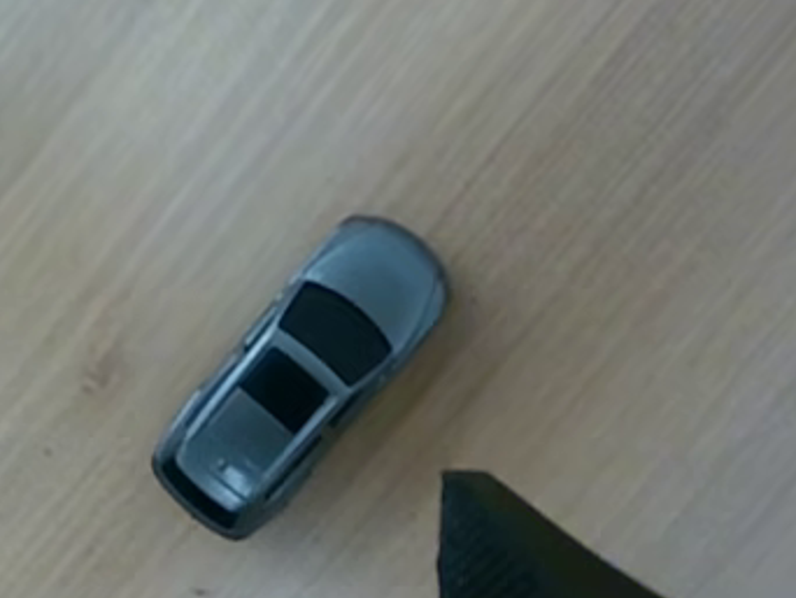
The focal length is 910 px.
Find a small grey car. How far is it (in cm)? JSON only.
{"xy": [301, 373], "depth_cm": 16.1}
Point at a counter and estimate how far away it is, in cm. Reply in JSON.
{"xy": [704, 43], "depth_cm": 17.5}
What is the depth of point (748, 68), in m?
0.17
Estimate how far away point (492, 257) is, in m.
0.18
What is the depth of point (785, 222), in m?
0.17
